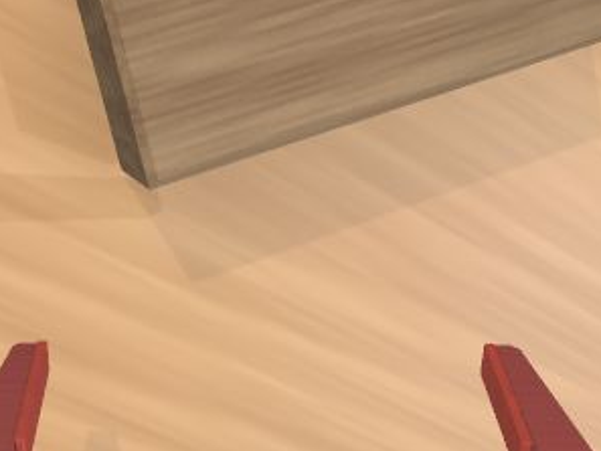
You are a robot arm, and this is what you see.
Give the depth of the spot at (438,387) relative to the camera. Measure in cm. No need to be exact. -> The spot at (438,387) sits about 21 cm away.
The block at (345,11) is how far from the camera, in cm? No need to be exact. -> 16 cm.
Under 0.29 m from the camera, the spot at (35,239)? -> Yes.
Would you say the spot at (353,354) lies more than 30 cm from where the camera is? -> No.
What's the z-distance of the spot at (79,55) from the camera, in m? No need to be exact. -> It's roughly 0.16 m from the lens.
